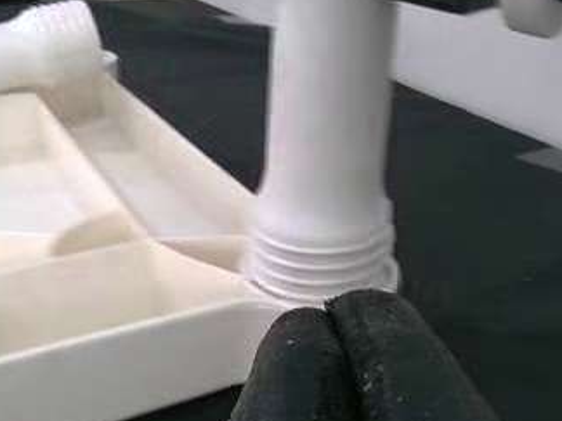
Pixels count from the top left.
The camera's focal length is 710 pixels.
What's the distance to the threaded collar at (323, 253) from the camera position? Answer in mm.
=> 224 mm.
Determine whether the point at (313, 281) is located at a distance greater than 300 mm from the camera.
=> Nope.
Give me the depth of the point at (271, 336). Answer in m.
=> 0.089 m.
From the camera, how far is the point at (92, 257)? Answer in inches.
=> 9.6 in.
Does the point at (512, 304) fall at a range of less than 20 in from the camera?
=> Yep.
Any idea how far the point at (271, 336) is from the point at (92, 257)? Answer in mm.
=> 168 mm.
